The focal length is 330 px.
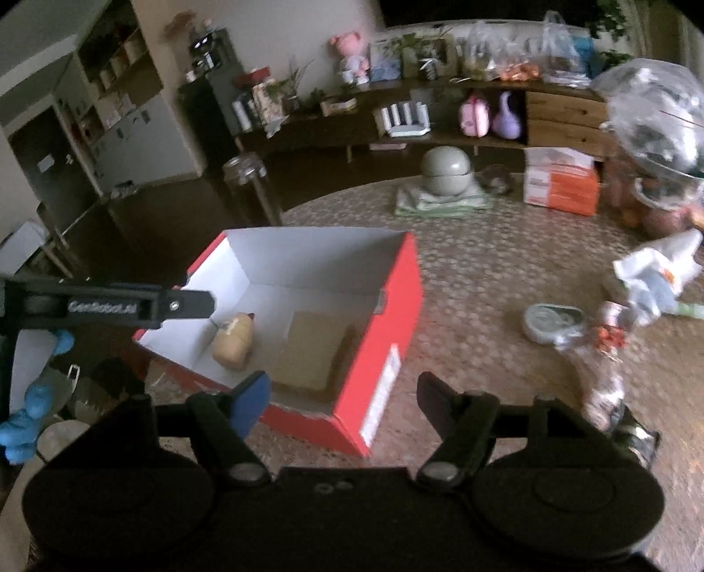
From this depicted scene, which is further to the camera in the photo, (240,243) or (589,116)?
(589,116)

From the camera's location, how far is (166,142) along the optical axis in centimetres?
258.3

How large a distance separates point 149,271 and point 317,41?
6.195 ft

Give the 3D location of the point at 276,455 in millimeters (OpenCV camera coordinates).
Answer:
(-71, 160, 310)

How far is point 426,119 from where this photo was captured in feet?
5.399

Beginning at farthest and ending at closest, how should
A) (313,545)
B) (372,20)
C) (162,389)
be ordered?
(372,20) > (162,389) > (313,545)

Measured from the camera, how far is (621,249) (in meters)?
0.366

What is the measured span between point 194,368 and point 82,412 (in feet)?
2.055

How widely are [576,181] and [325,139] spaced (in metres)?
1.831

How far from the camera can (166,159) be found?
2.783 metres

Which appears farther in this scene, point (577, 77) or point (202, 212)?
point (202, 212)

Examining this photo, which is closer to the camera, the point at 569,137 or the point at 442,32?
the point at 569,137

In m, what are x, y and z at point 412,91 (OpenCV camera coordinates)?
(0.392, -1.214, 1.593)

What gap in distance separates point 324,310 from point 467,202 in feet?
1.018

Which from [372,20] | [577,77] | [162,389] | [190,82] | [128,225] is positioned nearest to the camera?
[162,389]

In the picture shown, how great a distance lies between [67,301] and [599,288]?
1.688 feet

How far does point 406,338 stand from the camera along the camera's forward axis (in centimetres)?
35.6

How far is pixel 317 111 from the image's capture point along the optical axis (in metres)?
1.899

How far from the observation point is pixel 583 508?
37 mm

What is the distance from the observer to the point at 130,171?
10.626ft

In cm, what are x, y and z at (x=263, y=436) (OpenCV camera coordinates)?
(-8.9, 14.7, 32.9)

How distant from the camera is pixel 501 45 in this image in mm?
1113

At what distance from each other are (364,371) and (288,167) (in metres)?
2.264
